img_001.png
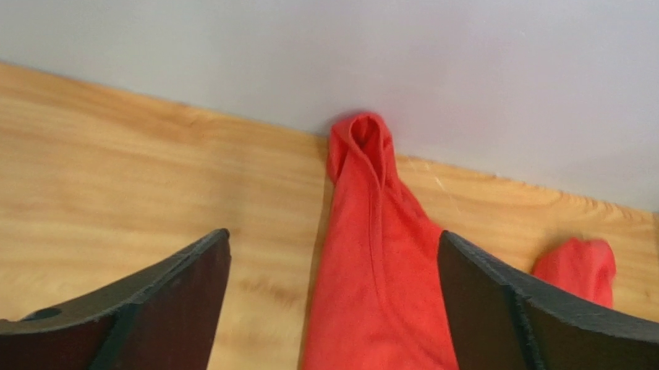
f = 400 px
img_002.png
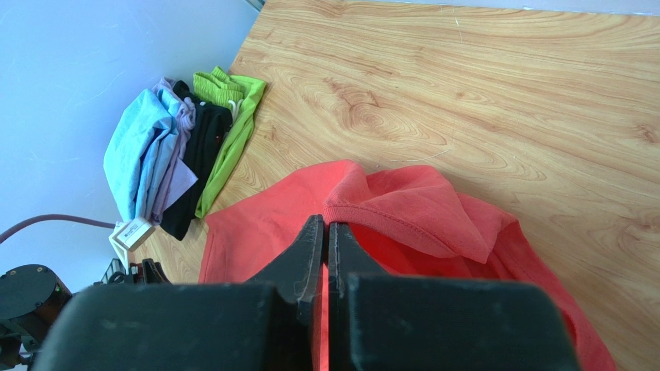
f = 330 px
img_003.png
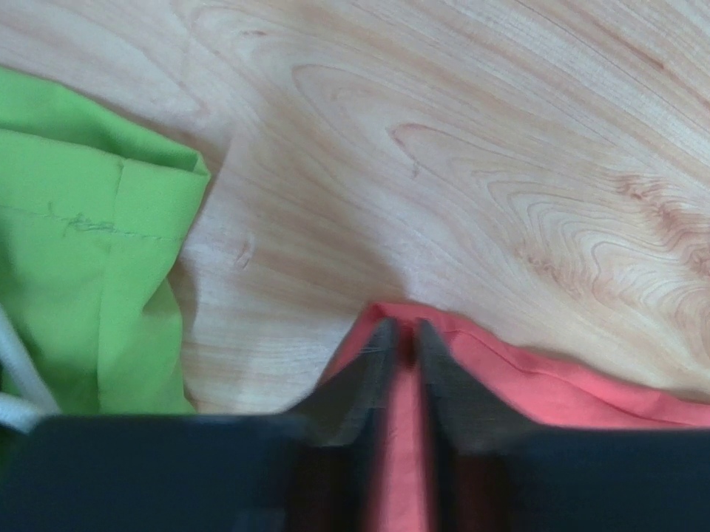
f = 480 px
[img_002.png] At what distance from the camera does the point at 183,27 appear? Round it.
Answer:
The camera is 71 cm from the point at 183,27.
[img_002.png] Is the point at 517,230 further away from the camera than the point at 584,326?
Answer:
Yes
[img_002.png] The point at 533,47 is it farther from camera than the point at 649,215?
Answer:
Yes
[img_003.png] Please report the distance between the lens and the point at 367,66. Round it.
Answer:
About 13 cm from the camera.
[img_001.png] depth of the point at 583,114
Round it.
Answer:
Looks like 27 cm.
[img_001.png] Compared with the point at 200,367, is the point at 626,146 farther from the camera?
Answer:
Yes
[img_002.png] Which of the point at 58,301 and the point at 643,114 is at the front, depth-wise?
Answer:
I'd say the point at 643,114.
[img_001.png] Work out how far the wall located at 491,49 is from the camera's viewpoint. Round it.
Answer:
22 cm.
